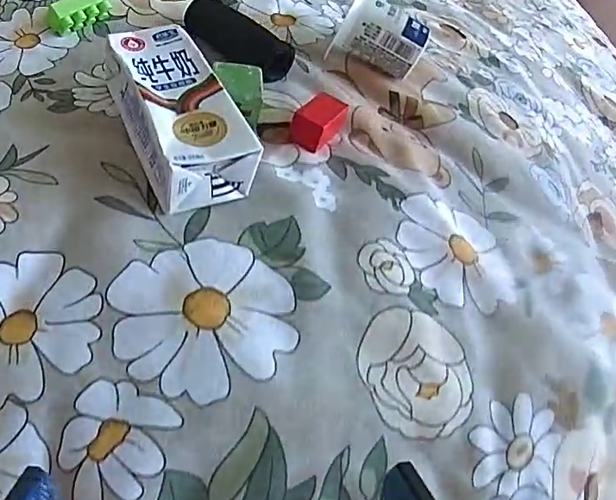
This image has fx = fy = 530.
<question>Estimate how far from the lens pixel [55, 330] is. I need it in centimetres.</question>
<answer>20.1 centimeters</answer>
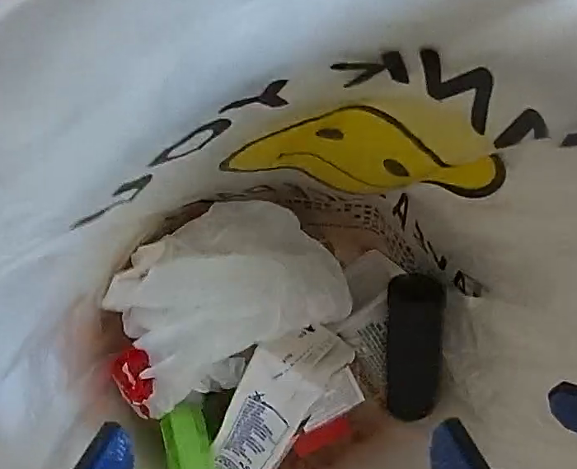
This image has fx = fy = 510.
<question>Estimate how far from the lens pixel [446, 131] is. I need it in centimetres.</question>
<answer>15.5 centimeters</answer>
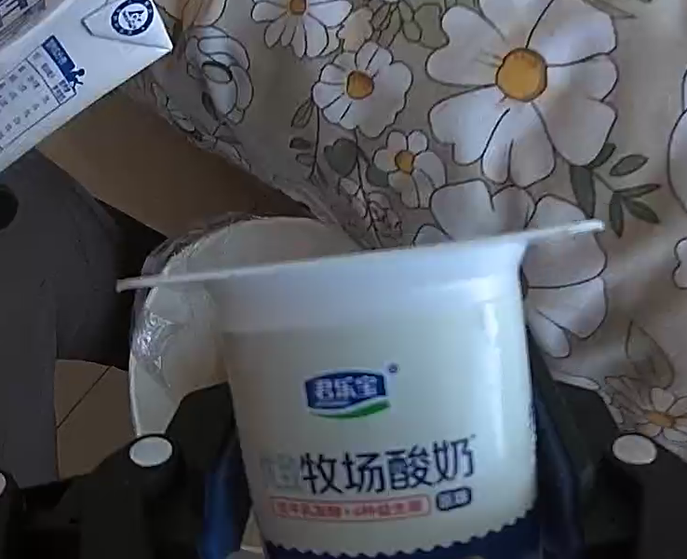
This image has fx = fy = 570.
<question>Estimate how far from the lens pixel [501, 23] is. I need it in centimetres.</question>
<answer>18.7 centimeters</answer>
